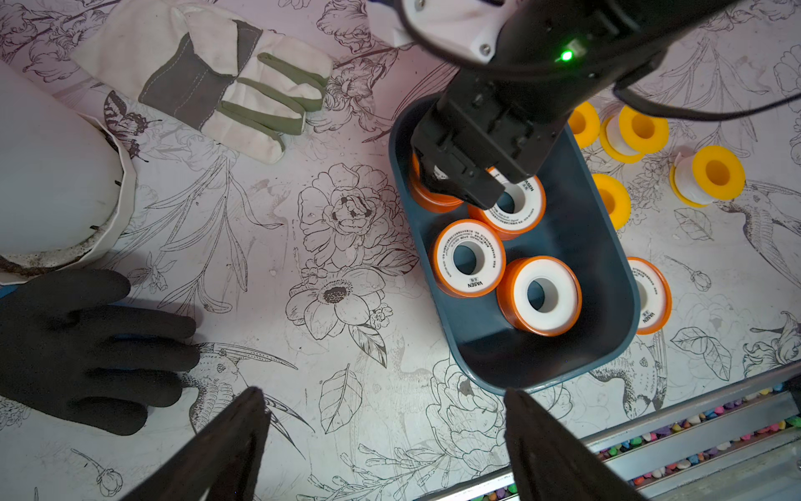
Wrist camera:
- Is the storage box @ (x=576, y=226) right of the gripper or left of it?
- Right
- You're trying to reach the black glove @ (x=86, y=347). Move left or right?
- Left
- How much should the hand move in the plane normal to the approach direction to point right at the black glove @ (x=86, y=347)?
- 258 mm left; 93 mm down
